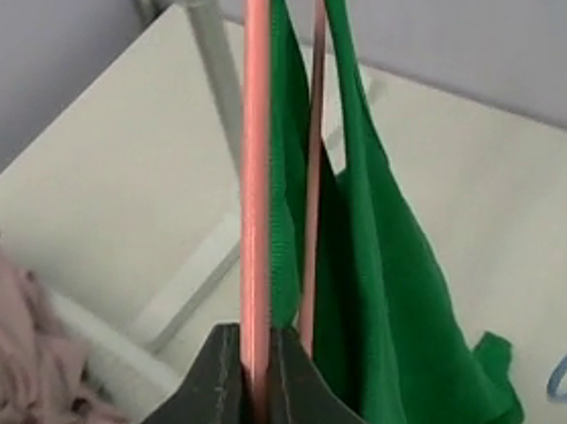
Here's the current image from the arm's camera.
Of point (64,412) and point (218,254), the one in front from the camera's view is point (64,412).
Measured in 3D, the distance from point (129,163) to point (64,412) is 12.9 in.
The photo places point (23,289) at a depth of 23.2 in.
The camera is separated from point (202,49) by 23.3 in.
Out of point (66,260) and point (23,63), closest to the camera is point (66,260).
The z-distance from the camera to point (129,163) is 32.9 in.
